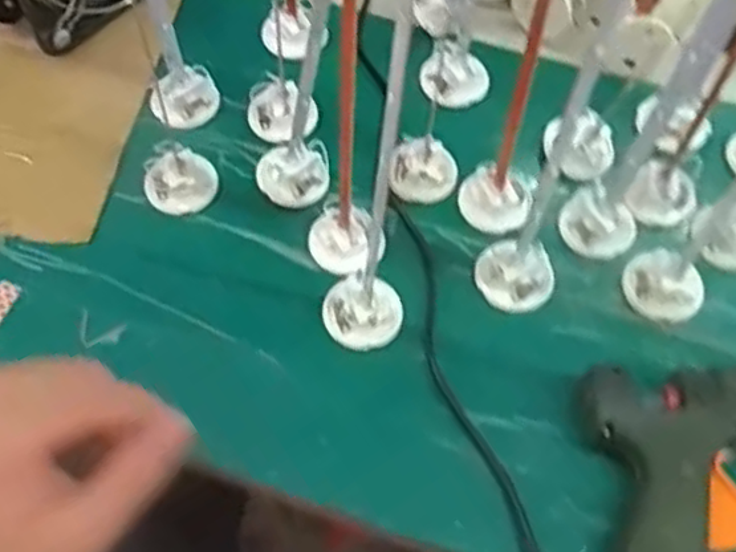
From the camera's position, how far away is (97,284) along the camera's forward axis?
404mm

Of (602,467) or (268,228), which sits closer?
(602,467)

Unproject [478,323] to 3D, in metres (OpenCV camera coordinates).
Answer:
(0.054, 0.024, 0.405)

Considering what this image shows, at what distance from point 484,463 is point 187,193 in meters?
0.21

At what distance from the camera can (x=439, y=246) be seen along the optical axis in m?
0.43

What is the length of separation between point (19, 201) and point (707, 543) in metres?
0.38

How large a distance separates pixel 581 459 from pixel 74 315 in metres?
0.26

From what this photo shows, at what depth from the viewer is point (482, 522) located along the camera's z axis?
345 millimetres

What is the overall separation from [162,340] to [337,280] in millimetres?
94

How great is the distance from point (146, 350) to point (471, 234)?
17.9cm

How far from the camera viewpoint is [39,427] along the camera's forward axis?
0.29 metres

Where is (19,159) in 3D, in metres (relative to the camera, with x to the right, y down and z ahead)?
(-0.199, -0.065, 0.447)

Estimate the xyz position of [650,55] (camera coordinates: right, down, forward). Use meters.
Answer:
(0.161, -0.125, 0.481)

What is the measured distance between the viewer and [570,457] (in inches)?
14.57

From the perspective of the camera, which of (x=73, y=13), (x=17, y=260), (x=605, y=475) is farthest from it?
(x=73, y=13)

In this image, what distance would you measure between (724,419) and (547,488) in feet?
0.27

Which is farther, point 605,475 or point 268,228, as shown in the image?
point 268,228

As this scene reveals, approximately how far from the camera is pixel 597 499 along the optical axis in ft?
1.19

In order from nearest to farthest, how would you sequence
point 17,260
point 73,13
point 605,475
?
point 605,475, point 17,260, point 73,13

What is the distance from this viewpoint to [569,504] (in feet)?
1.17

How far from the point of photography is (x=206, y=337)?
15.54 inches

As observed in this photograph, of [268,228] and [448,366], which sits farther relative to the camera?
[268,228]

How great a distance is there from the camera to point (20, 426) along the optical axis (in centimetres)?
29.0
